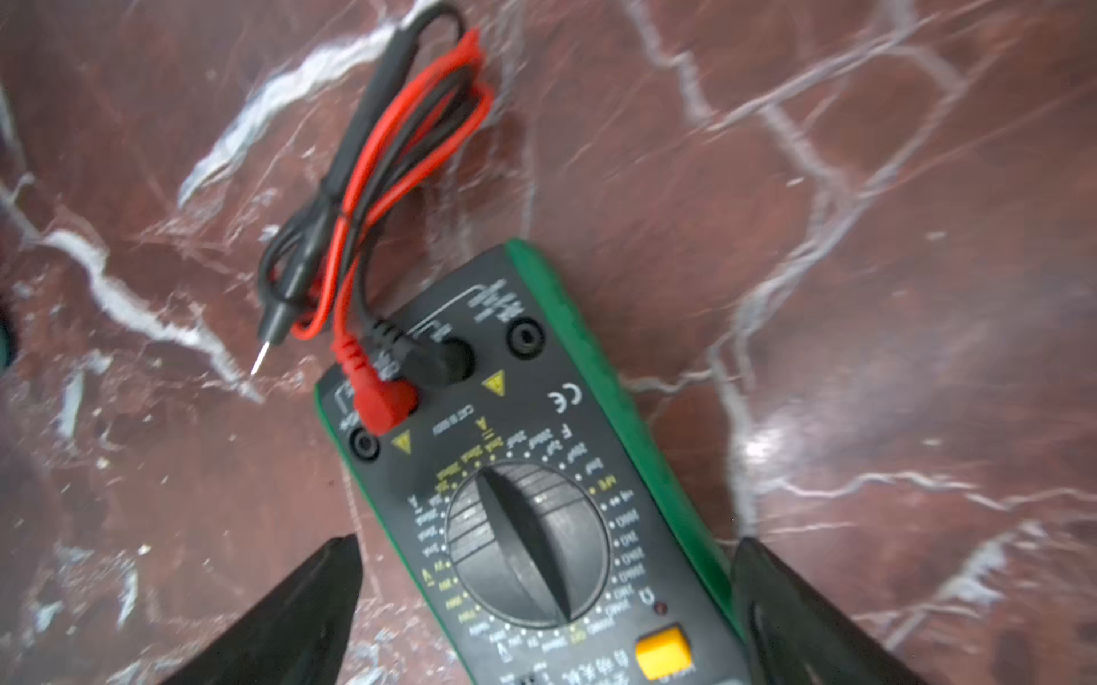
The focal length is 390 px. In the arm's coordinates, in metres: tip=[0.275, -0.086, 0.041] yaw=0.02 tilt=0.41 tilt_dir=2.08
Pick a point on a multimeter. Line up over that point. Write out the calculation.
Multimeter: pixel (535, 474)
Where the gripper would land: (542, 553)
Error right in the picture: about -0.003 m
Error up in the picture: about 0.018 m
Picture right, in the arm's axes = (cos(yaw), sin(yaw)) = (cos(0.02), sin(0.02)) = (1.000, 0.020)
Picture up, in the arm's axes = (-sin(yaw), cos(yaw)) = (-0.020, 1.000)
Move = error right * picture right + error up * picture up = -0.003 * (1.000, 0.020) + 0.018 * (-0.020, 1.000) = (-0.003, 0.018) m
Goal = tip + move = (0.275, -0.086) + (-0.003, 0.018) = (0.272, -0.068) m
Distance to move = sqrt((-0.003)^2 + 0.018^2) = 0.018 m
Lined up already (within 0.02 m)? 0.018 < 0.02, so yes
